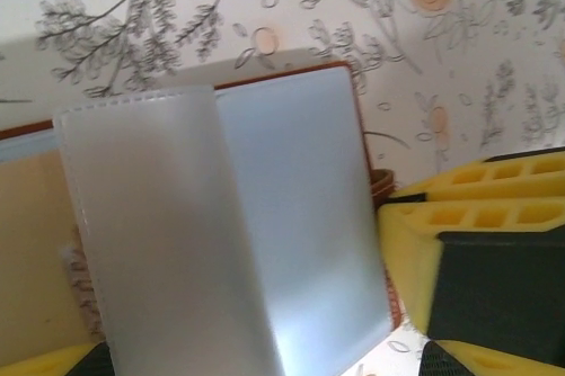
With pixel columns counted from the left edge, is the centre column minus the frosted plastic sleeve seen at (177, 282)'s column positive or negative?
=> Positive.
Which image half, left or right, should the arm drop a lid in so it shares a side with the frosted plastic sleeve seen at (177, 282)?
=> Left.
